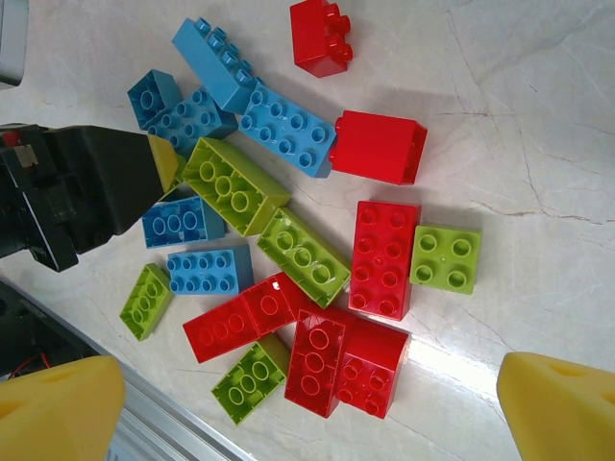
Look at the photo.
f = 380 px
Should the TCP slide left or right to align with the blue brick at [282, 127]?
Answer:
left
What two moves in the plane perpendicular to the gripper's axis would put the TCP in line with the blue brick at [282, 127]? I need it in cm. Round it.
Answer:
left by 1 cm and up by 3 cm
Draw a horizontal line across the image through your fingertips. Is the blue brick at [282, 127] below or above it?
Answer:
above
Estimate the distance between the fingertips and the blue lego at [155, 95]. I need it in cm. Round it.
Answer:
25 cm
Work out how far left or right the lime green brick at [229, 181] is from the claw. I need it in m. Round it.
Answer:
left by 0.05 m
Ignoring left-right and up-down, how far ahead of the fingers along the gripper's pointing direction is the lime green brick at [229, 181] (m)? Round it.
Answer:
0.15 m
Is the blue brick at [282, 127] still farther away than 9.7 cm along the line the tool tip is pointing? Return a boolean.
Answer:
true
